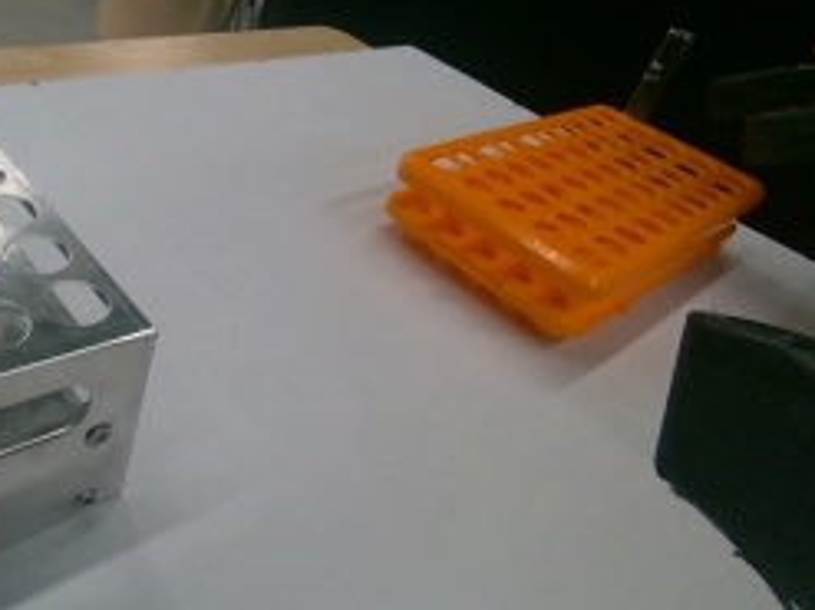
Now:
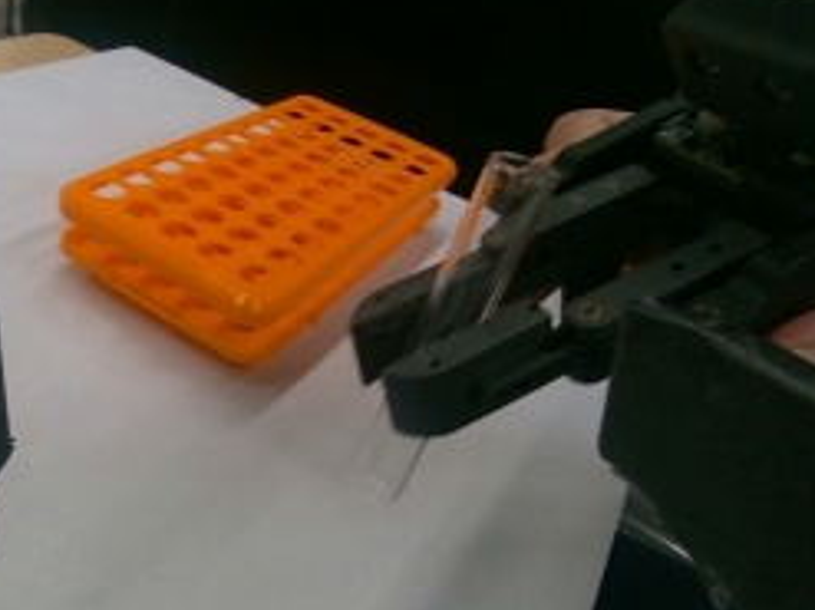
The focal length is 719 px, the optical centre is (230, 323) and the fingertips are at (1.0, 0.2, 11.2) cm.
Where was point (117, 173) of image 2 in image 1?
[448, 149]
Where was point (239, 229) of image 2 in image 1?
[565, 214]
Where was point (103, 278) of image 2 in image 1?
[426, 241]
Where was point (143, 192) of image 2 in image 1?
[473, 169]
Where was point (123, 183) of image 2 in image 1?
[454, 158]
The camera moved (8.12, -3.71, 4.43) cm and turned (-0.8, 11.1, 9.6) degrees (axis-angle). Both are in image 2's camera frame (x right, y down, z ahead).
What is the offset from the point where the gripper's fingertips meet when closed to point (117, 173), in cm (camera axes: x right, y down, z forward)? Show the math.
Match in image 1: (448, 149)
Lens distortion: small
Without the rotation = (448, 149) rotated by (0.8, -11.1, -9.6) degrees = (272, 123)
Parallax in x = 272 − 117 = 155 px
Pixels from centre = 272 − 230 = 42 px
Depth = (focal length × move right − pixels from centre × move ahead) ÷ parallax = (719 × 8.12 − 42 × 4.43) ÷ 155 = (5838.28 − 186.06) ÷ 155 = 5652.22 ÷ 155 = 36.5 cm
Right of the camera = (x − centre x) × depth ÷ focal length = (117 − 230) × 36.5 ÷ 719 = -5.7 cm
Down from the camera = (y − centre y) × depth ÷ focal length = (173 − 323) × 36.5 ÷ 719 = -7.6 cm
From the fingertips = (right, down, depth) − fingertips = (-5.7, -7.6, 36.5) − (1.0, 0.2, 11.2) = (-6.7, -7.8, 25.3) cm
Is that point where the fingertips would close? no
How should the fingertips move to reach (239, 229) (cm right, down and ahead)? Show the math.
Match in image 1: (565, 214)
Lens distortion: small
Without the rotation = (565, 214) rotated by (0.8, -11.1, -9.6) degrees = (387, 171)
Parallax in x = 387 − 239 = 148 px
Pixels from centre = 387 − 230 = 157 px
Depth = (focal length × move right − pixels from centre × move ahead) ÷ parallax = (719 × 8.12 − 157 × 4.43) ÷ 148 = (5838.28 − 695.51) ÷ 148 = 5142.77 ÷ 148 = 34.7 cm
Right of the camera = (x − centre x) × depth ÷ focal length = (239 − 230) × 34.7 ÷ 719 = 0.4 cm
Down from the camera = (y − centre y) × depth ÷ focal length = (229 − 323) × 34.7 ÷ 719 = -4.5 cm
From the fingertips = (right, down, depth) − fingertips = (0.4, -4.5, 34.7) − (1.0, 0.2, 11.2) = (-0.6, -4.7, 23.5) cm
Is that point where the fingertips would close? no
